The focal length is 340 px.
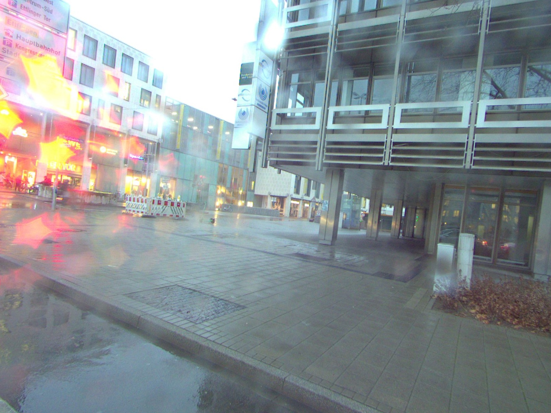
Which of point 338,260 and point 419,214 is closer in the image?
point 338,260

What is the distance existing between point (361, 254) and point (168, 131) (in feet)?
175

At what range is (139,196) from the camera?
19692mm

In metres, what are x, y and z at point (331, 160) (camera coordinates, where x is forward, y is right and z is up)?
(12.67, 2.11, 1.64)

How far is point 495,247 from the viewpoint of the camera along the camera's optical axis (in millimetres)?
13373

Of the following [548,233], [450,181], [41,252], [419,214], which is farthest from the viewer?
[419,214]

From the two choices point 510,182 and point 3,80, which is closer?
point 3,80

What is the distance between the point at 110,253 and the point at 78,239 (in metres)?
2.35

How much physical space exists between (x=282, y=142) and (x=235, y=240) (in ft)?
16.2

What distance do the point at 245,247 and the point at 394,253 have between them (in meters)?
6.37

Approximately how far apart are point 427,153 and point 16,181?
52.2 metres

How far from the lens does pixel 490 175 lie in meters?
11.1

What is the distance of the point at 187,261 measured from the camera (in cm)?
762

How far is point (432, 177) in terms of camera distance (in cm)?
1320

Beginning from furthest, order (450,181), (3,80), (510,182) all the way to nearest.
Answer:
(450,181)
(510,182)
(3,80)

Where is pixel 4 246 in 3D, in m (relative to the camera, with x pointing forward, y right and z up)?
(7.35, -5.70, -0.82)

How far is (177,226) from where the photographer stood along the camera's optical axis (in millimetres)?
20493

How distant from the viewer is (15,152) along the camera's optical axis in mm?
42428

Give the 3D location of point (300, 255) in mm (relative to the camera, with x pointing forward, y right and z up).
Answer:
(10412, 791, -1453)

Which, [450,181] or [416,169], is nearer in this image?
[416,169]

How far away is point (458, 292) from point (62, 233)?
10.3 m

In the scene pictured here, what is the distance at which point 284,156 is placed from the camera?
14846 millimetres

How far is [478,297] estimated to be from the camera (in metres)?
6.35
